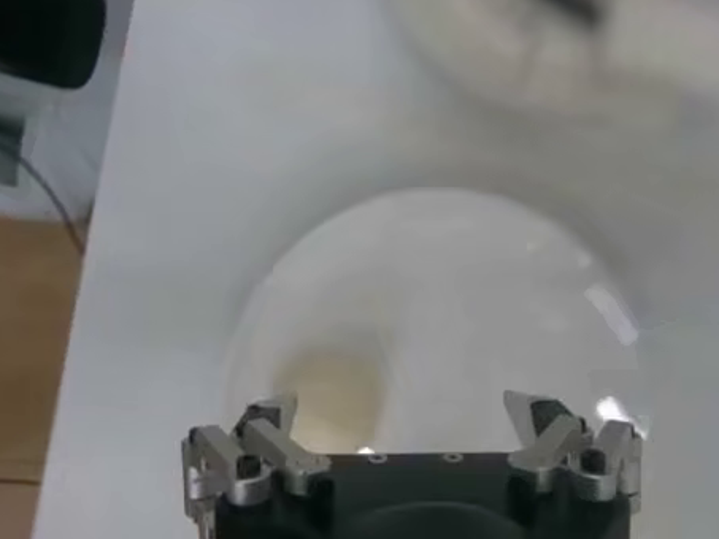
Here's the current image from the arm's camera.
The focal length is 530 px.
Operator: Tell me the distance from the camera to the spot at (62, 284). [inches]
Robot: 43in
Operator: Tell me the distance from the camera to the spot at (235, 54). [inches]
Robot: 15in
Operator: Tell me the distance from the camera to the spot at (476, 48). [inches]
Robot: 15in
Operator: Tell me the distance from the camera to the spot at (648, 470). [inches]
Robot: 15in
Operator: Tell me the distance from the camera to the spot at (422, 132). [inches]
Robot: 15in
Operator: Tell me the distance from the camera to the spot at (715, 387). [inches]
Robot: 15in
Operator: Tell me how far into the scene the spot at (416, 303) sits, measured from the camera. [inches]
Robot: 15in
